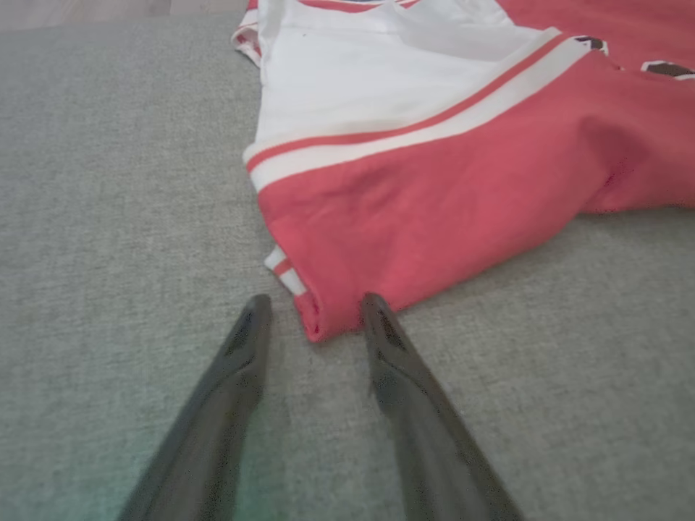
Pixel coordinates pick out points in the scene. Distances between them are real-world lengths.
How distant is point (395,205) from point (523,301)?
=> Roughly 4.8 cm.
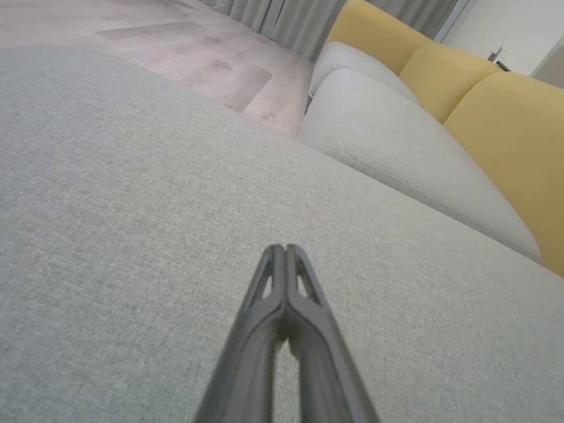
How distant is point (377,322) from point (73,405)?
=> Roughly 17.1 cm.
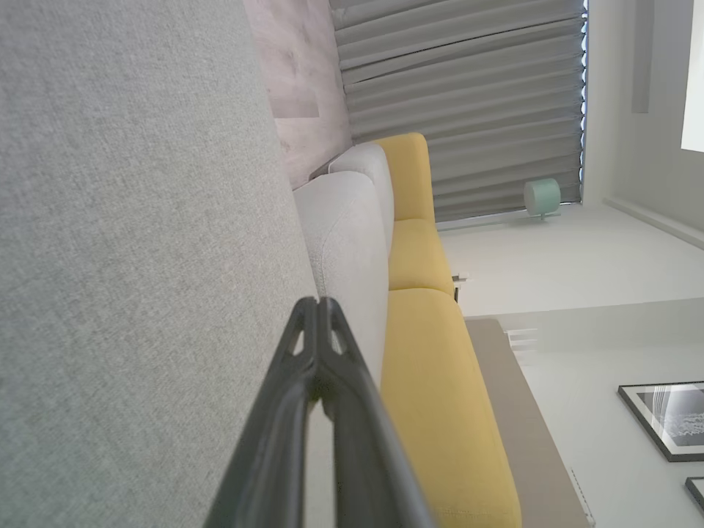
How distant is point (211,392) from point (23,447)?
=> Roughly 9.8 cm.
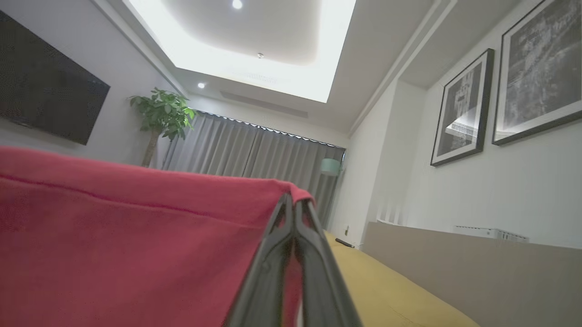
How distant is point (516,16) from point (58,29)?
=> Roughly 329.8 cm.
